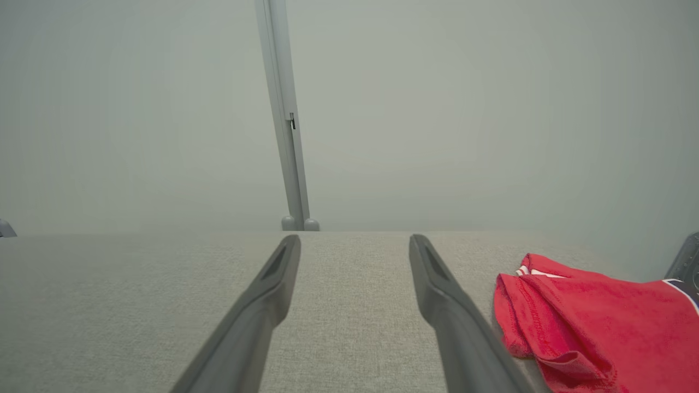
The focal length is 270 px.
1. Depth-wise, the point at (491, 42) or the garment at (595, 322): which comes first?
The garment at (595, 322) sits closer.
2. between the point at (327, 203) and the point at (507, 307) which is further from camera
That's the point at (327, 203).
3. So is the point at (269, 110) further from the camera than 14 in, would you say? Return a boolean.
True
4. Does the point at (344, 35) appear deeper in the image than the point at (356, 281)? Return a boolean.
True
